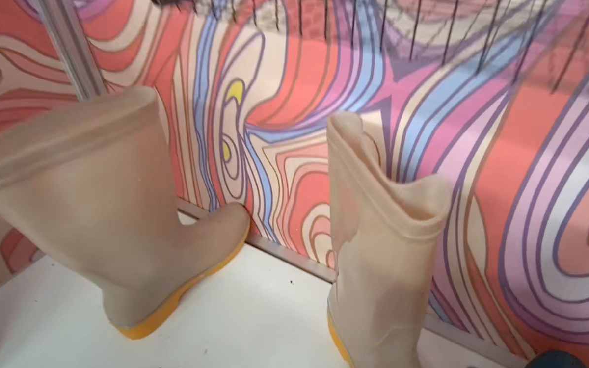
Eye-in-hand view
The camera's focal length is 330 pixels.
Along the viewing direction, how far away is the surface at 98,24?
54.5 cm

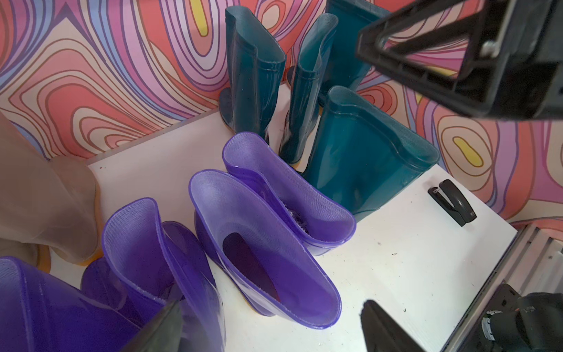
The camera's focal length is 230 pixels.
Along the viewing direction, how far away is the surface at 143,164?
53.2 cm

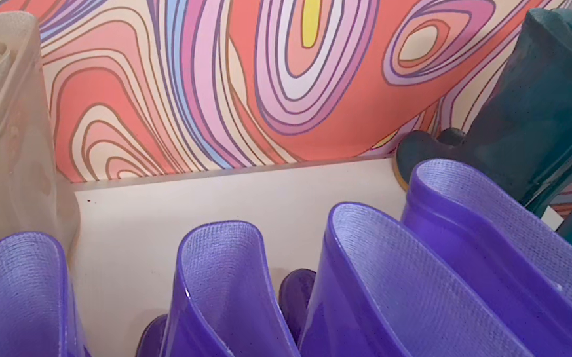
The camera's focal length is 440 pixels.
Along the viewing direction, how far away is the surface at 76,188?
58.8 cm

